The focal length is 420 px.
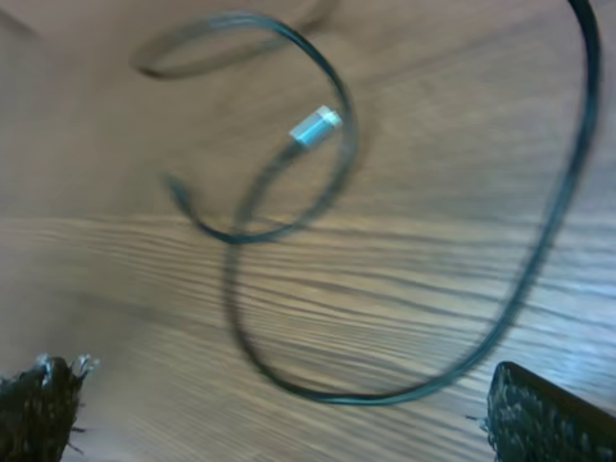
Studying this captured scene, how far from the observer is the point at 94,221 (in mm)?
396

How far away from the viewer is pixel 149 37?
0.464 metres

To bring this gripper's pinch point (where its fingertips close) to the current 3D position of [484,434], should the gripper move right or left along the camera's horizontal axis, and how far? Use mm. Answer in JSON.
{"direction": "right", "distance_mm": 73}

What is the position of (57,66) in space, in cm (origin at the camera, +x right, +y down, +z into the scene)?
(-39.7, -26.2, 63.5)

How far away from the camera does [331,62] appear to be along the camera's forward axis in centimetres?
28.0

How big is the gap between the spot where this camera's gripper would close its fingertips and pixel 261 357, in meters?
0.145

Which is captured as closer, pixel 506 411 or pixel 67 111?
pixel 506 411

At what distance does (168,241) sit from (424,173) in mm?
199

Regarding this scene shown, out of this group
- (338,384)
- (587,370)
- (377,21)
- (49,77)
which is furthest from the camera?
(49,77)

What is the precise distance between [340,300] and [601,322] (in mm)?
109

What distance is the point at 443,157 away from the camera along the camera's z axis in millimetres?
212

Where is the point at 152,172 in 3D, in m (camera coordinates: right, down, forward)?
(-0.139, -0.052, 0.364)

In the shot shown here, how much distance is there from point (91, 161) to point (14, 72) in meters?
0.523

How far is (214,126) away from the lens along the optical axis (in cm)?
33.2

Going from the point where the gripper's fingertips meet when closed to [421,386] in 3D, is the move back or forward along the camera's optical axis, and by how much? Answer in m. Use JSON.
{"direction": "forward", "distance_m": 0.087}

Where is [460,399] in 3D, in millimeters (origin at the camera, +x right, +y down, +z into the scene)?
(62, 69, 172)

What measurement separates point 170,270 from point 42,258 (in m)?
0.226

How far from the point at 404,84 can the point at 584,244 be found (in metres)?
0.127

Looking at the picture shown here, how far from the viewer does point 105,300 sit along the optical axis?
340 millimetres

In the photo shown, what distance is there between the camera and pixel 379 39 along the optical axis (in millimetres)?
262

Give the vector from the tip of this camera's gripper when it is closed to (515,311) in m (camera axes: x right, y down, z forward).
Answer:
(0.088, -0.002, 0.077)

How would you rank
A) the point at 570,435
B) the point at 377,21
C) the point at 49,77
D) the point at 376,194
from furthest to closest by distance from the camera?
the point at 49,77, the point at 377,21, the point at 376,194, the point at 570,435

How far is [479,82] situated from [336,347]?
0.152m

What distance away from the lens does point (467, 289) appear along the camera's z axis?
0.185m

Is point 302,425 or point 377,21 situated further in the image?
point 377,21

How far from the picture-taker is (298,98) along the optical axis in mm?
286

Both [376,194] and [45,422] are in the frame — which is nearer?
[45,422]
